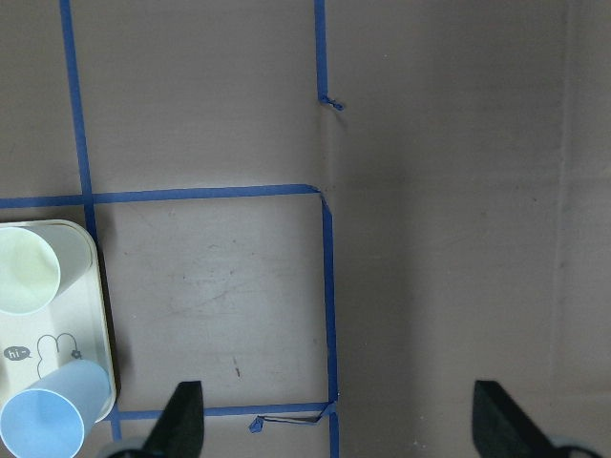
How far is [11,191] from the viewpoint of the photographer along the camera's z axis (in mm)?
444

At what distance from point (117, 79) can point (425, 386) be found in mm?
446

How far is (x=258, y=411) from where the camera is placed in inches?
18.99

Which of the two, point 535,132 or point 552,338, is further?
point 552,338

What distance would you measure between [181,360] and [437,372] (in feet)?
0.904

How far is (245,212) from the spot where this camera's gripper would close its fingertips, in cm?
30.8

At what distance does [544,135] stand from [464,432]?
32.9cm

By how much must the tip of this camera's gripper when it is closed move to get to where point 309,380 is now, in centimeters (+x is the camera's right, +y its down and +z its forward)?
(-1.0, 10.4, 31.8)

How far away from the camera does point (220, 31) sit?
421 mm

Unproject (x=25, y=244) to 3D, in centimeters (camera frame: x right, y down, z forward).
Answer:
(-28.9, 1.4, 45.2)

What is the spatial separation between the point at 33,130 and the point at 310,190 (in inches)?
10.95

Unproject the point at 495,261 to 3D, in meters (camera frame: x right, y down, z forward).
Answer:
(0.195, 0.032, 0.460)

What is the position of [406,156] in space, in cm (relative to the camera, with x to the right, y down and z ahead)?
(9.8, -7.4, 44.1)

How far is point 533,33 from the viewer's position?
424 mm

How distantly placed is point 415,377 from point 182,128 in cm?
35.6

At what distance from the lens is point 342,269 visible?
459mm

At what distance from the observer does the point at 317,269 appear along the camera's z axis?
45.9 centimetres

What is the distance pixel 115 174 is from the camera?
1.448 ft

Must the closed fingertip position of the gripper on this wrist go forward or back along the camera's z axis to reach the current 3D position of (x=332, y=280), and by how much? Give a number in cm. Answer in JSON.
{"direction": "forward", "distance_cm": 30.1}

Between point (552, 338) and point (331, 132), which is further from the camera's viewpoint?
point (552, 338)

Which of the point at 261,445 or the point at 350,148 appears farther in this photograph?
the point at 261,445

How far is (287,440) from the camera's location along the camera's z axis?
0.489 m

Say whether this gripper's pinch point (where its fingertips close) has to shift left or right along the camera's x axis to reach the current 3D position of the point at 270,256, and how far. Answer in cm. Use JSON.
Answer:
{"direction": "left", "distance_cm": 5.1}

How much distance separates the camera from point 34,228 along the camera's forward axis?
0.392 meters

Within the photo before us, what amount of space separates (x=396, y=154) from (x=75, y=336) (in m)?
0.384
